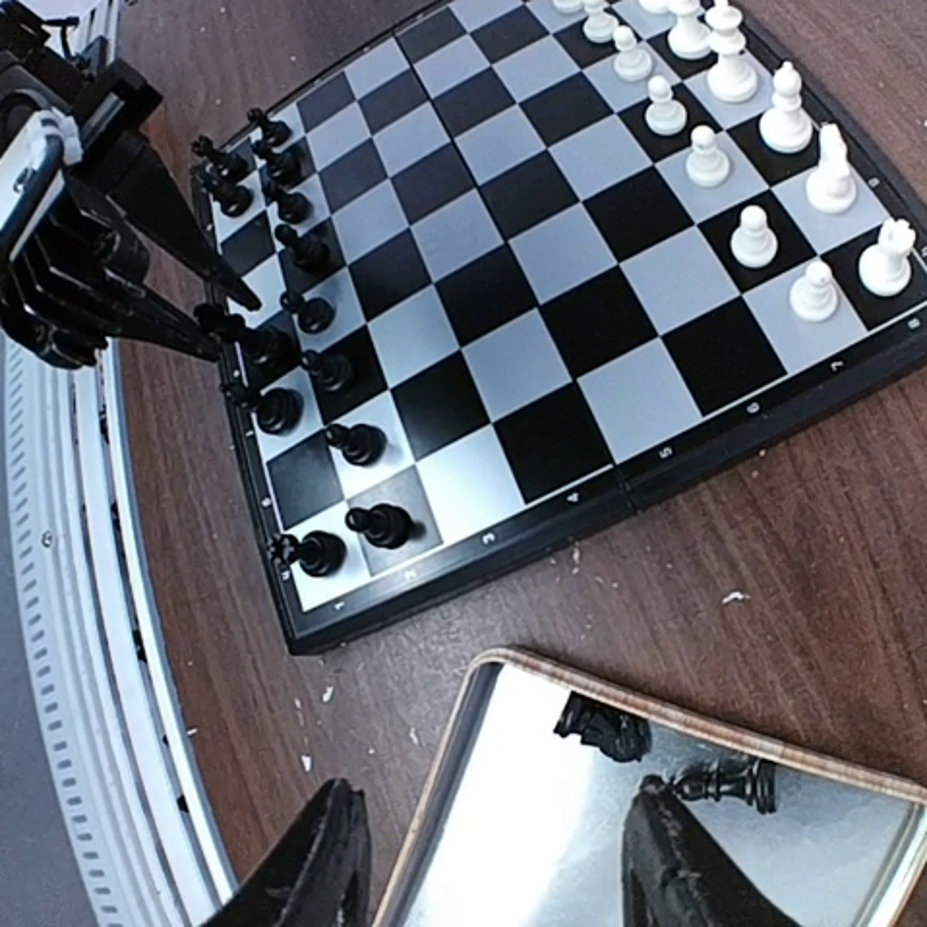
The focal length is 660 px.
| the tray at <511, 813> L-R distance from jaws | 0.9 centimetres to the right |
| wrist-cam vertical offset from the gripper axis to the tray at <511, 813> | 11.3 centimetres down |
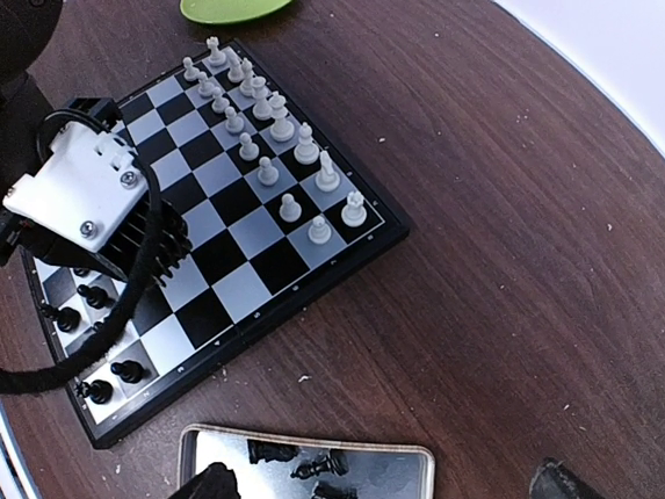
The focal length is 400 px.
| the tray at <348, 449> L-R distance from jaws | 2.1 centimetres to the left |
